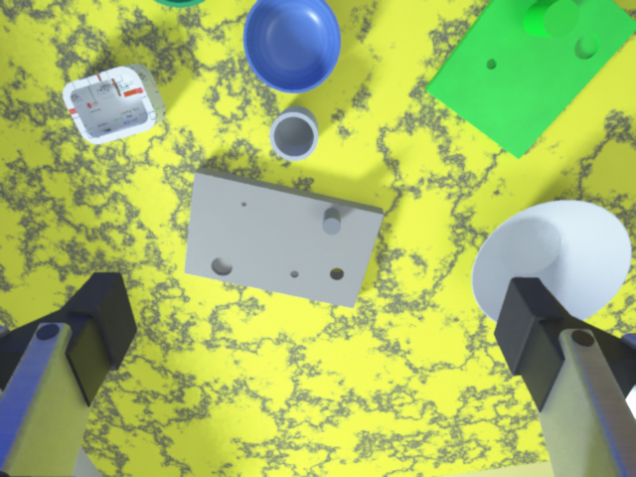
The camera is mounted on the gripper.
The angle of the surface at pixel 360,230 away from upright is 90°.
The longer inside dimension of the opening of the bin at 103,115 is 3 inches.
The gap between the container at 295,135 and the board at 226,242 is 2 inches.
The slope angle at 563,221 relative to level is 49°.
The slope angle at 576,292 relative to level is 50°.
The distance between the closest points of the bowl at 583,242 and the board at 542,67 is 2 inches.
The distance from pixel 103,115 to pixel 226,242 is 7 inches.
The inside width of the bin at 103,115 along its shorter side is 2 inches.
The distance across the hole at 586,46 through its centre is 1 inch.
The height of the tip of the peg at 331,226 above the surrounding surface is 1 inch.
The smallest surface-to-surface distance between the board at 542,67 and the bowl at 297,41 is 4 inches.
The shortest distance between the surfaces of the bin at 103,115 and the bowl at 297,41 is 4 inches.
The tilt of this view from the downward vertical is 27°.
